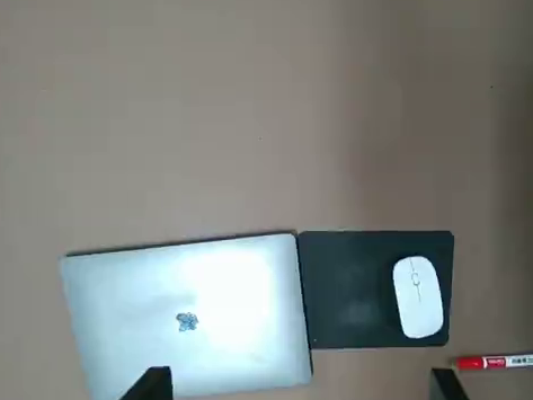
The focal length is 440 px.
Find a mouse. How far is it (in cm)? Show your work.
Pixel: (417, 287)
Edge pixels: (411, 256), (425, 336)
Apparent size = √((425 − 411)² + (336 − 256)²) = 81 px
Real size ≈ 11.1 cm
Depth = focal length × real size ÷ apparent size = 440 × 11.1 ÷ 81 = 60.3 cm
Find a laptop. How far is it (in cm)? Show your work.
Pixel: (211, 310)
Edge pixels: (74, 332), (304, 308)
Apparent size = √((304 − 74)² + (332 − 308)²) = 231 px
Real size ≈ 30.8 cm
Depth = focal length × real size ÷ apparent size = 440 × 30.8 ÷ 231 = 58.7 cm
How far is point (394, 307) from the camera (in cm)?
59.5
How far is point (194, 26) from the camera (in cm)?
52.6
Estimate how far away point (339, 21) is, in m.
0.533
